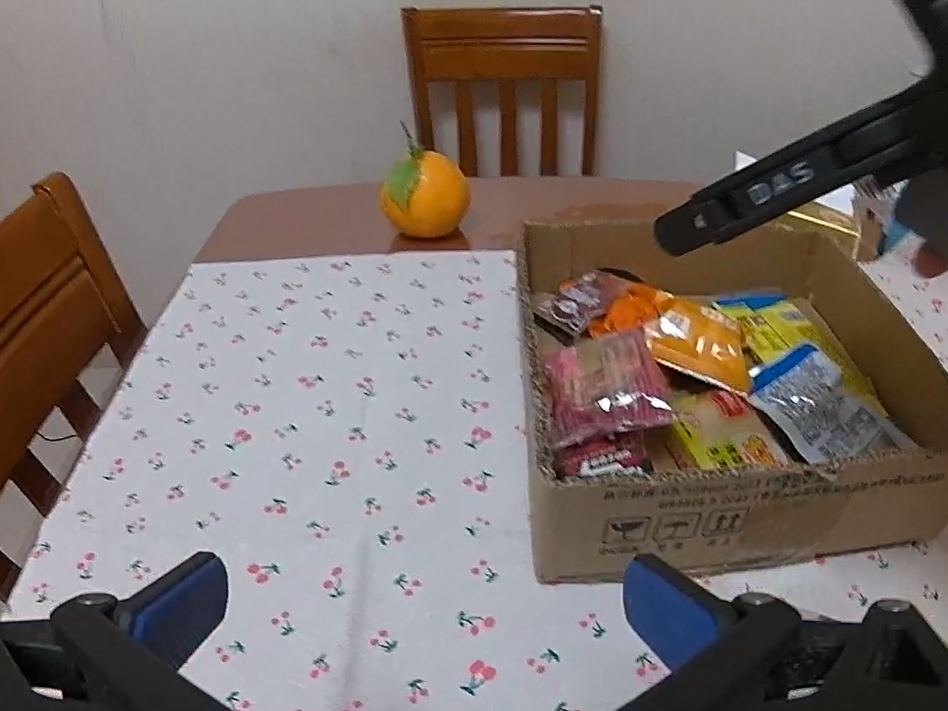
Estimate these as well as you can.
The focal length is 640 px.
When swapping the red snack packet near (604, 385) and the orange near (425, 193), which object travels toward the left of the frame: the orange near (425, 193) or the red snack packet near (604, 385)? the red snack packet
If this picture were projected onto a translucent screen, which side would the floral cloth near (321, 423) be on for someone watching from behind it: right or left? right
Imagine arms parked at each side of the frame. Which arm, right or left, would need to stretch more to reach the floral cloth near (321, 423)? right
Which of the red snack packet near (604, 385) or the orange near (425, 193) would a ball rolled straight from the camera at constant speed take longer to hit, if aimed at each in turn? the orange
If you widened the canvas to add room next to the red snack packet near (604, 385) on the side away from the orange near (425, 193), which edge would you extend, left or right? right
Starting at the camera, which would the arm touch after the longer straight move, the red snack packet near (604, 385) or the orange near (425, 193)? the orange
